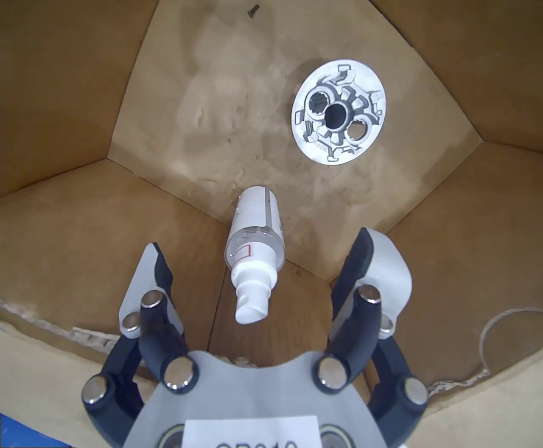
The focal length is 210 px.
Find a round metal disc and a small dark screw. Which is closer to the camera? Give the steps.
Round metal disc: pixel (339, 111), depth ≈ 16.4 cm
Small dark screw: pixel (255, 8), depth ≈ 14.0 cm
Compare the depths: 14.0 < 16.4
Closer to the camera: small dark screw
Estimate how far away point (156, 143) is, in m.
0.18
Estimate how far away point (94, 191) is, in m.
0.16
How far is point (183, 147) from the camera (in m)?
0.19
